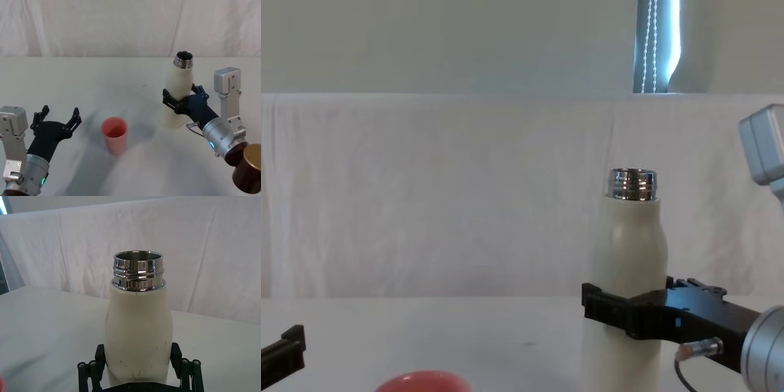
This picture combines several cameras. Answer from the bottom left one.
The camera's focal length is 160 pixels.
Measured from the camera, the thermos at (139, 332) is 12.7 centimeters away.
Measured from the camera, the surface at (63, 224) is 61.4 centimeters away.
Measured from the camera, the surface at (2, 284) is 105.1 centimeters away.
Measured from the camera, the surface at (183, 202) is 41.9 centimeters away.
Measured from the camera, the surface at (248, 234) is 39.0 centimeters away.
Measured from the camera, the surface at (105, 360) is 15.9 centimeters away.
